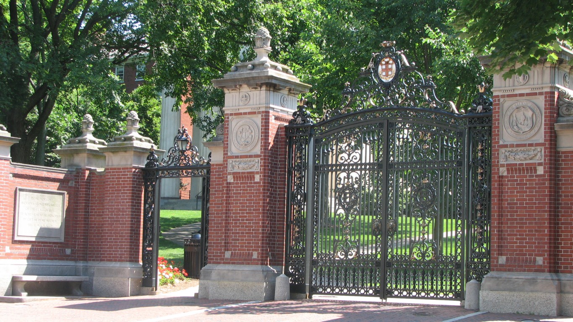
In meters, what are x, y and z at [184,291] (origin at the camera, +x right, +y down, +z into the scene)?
(-2.07, 2.65, 14.34)

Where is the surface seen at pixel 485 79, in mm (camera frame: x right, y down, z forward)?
(4859, -1992, 17266)

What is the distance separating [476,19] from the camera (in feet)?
30.6

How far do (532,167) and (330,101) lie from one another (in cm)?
1008

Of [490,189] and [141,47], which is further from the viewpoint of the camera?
[141,47]

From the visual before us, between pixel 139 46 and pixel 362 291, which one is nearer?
pixel 362 291

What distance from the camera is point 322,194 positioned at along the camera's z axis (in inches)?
465

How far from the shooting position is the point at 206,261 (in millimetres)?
13656

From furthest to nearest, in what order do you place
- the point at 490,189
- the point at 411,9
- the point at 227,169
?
the point at 411,9 > the point at 227,169 > the point at 490,189

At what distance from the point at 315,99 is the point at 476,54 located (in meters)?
9.19

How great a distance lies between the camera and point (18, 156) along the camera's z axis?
62.9 feet

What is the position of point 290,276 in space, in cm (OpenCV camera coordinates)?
(7, 193, 1184)

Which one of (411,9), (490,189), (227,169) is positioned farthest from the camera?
(411,9)

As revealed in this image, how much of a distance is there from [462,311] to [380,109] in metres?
3.41

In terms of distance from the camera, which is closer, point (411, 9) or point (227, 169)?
point (227, 169)

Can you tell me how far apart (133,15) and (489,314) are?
14131 mm

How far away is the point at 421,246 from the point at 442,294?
82 centimetres

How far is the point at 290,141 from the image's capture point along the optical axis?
12.2m

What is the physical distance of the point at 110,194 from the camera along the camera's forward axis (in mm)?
13633

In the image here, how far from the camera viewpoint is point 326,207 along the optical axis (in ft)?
38.4

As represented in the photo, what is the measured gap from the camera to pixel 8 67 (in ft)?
57.7

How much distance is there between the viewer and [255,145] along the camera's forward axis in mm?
11930

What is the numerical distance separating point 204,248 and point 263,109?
2949 millimetres
